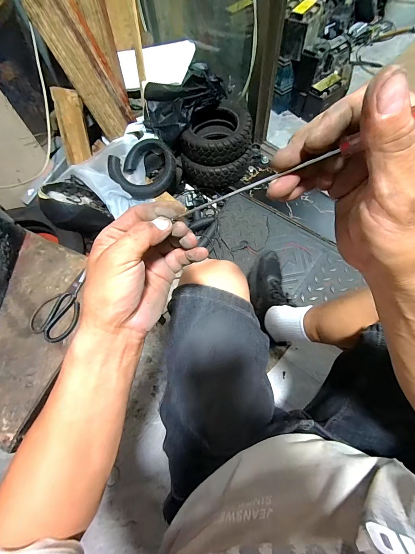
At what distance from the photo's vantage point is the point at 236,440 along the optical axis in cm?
39.7

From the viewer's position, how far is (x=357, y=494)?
31.1cm

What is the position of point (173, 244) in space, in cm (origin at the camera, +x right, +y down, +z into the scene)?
(-3.7, -3.6, 30.9)

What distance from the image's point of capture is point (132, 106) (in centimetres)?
107.4

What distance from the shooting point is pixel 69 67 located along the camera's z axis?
906 millimetres

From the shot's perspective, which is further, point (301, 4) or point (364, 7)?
point (364, 7)

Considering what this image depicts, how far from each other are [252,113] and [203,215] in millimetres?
398

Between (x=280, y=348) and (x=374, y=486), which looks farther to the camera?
(x=280, y=348)

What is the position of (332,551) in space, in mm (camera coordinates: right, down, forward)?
(111, 244, 248)

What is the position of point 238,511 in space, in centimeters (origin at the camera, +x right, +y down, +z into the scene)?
(3.3, 25.0, 29.7)

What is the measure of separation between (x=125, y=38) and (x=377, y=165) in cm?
136.2

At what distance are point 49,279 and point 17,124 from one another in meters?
0.635

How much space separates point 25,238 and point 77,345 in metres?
0.486

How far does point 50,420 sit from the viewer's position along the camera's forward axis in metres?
0.258

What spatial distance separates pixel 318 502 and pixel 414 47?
2.036 metres

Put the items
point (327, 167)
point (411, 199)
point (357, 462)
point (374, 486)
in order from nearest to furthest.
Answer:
point (411, 199)
point (327, 167)
point (374, 486)
point (357, 462)

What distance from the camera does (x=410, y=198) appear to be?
0.499 ft

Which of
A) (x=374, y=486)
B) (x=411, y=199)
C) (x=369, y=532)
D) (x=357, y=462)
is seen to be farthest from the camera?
(x=357, y=462)

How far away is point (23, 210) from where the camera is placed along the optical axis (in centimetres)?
101.4

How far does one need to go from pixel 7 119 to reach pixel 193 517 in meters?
1.110

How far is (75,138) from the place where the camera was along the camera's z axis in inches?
38.69

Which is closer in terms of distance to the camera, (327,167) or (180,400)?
(327,167)

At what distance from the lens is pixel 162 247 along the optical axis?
307 millimetres
